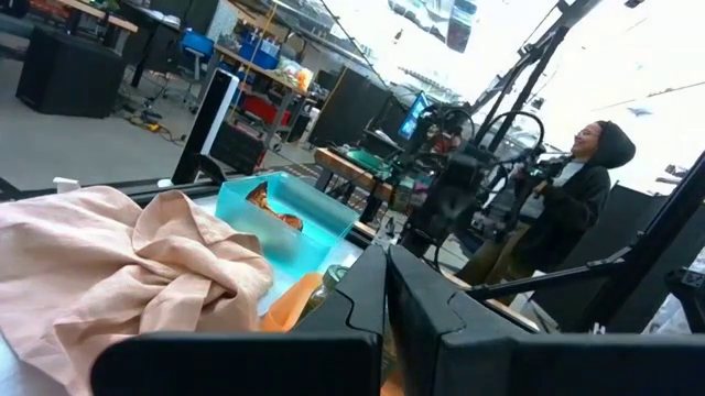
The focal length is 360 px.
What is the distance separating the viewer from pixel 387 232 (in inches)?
35.62

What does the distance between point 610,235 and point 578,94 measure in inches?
74.38

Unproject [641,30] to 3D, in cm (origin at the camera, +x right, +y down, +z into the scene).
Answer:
(266.9, -159.5, 328.7)

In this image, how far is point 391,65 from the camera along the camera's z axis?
15.571 ft

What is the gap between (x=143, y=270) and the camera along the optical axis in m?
0.33

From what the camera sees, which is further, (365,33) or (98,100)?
(365,33)

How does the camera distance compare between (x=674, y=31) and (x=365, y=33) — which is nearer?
(x=674, y=31)

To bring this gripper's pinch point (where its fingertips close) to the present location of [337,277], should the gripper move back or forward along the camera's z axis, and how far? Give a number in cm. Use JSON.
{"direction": "forward", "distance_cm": 21.6}

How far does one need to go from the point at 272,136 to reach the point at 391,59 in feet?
6.20

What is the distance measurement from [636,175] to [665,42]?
1.32 meters

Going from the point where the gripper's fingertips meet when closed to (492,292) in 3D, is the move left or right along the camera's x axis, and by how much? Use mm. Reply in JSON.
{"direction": "right", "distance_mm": 275}

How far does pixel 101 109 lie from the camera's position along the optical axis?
10.396 feet

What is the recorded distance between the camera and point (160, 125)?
369.7 centimetres

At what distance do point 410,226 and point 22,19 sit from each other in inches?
148.37

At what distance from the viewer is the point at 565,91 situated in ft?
13.53

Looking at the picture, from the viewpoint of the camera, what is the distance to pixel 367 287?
7.5cm

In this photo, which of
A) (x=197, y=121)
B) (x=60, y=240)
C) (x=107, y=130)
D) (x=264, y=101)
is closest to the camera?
(x=60, y=240)

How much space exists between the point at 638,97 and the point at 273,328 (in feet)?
16.19

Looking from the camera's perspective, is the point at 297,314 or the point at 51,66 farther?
the point at 51,66

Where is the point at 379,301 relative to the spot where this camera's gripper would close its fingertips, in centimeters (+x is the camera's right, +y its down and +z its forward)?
(-0.5, 0.1, -4.0)

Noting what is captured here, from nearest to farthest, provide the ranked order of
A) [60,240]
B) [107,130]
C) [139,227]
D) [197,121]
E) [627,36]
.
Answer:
[60,240], [139,227], [197,121], [107,130], [627,36]

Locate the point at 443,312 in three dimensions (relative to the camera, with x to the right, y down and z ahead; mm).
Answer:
(16, 20, 65)

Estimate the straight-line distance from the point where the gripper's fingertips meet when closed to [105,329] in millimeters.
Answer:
261

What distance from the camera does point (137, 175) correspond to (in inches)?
99.59

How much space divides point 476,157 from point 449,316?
1.896 ft

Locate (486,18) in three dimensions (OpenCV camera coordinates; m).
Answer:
(1.595, -2.228, 4.299)

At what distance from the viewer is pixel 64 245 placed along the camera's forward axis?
31.1cm
